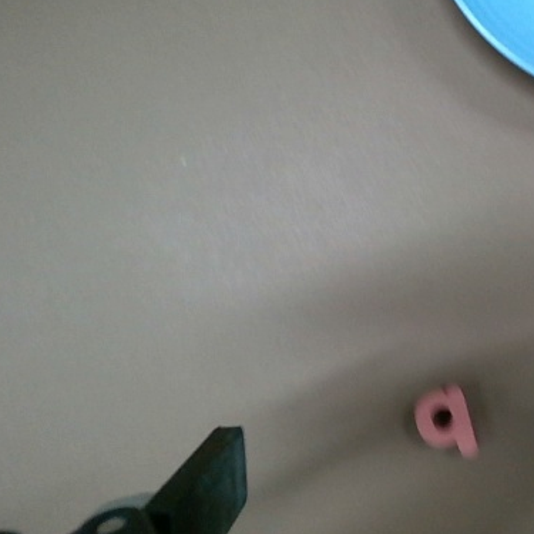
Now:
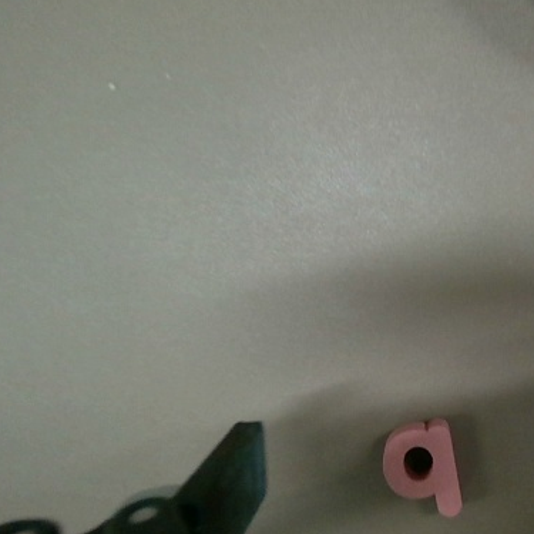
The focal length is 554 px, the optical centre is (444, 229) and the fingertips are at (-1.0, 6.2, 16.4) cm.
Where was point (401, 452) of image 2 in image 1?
[428, 412]
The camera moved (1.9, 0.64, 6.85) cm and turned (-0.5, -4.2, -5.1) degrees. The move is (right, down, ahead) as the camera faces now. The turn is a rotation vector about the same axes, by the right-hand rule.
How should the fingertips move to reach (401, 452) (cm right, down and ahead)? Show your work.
Same point in image 1: (428, 412)
Lens distortion: small
Corrected for the turn = (428, 412) rotated by (0.5, 4.2, 5.1) degrees = (453, 406)
Shift in x = 453 - 401 = 52 px
Pixels from centre = 453 - 444 = 9 px
Depth = (focal length * move right - pixels from centre * move ahead) / shift = (554 * 1.9 - 9 * 6.85) / 52 = (1052.6 - 61.65) / 52 = 990.95 / 52 = 19.1 cm
Right of the camera = (x - centre x) * depth / focal length = (401 - 444) * 19.1 / 554 = -1.5 cm
Down from the camera = (y - centre y) * depth / focal length = (452 - 229) * 19.1 / 554 = 7.7 cm
Offset = (right, down, depth) - fingertips = (-1.5, 7.7, 19.1) - (-1.0, 6.2, 16.4) = (-0.5, 1.5, 2.7) cm
Between the fingers? no
